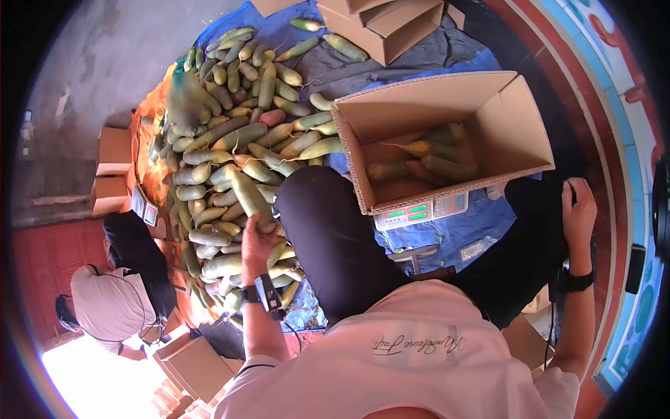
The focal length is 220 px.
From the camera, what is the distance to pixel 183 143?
0.62 meters

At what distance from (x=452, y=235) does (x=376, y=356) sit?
601 millimetres

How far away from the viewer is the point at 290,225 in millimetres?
322

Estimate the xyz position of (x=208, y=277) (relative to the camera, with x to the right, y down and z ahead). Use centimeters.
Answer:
(-50.7, 26.2, 68.3)

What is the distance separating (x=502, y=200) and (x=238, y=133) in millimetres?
976

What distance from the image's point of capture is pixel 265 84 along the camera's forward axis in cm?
68.2

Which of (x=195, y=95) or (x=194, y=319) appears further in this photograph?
(x=194, y=319)

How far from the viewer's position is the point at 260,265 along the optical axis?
0.43m

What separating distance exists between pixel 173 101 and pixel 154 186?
0.54 meters

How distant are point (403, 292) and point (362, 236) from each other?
0.14 metres

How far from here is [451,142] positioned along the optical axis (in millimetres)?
507

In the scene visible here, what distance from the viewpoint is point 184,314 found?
39.75 inches

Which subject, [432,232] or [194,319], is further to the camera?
[194,319]

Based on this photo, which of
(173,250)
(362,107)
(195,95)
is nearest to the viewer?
(362,107)

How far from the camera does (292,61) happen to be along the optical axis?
2.446 feet

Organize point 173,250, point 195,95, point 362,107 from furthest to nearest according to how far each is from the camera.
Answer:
point 173,250, point 195,95, point 362,107

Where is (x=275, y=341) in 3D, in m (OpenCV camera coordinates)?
(-0.126, 0.258, 0.347)

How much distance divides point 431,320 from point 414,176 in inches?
15.16

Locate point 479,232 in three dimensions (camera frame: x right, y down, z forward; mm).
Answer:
(512, 86, 669)

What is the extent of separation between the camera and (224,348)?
37.72 inches

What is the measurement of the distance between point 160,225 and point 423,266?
1342mm

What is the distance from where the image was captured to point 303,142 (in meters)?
0.70
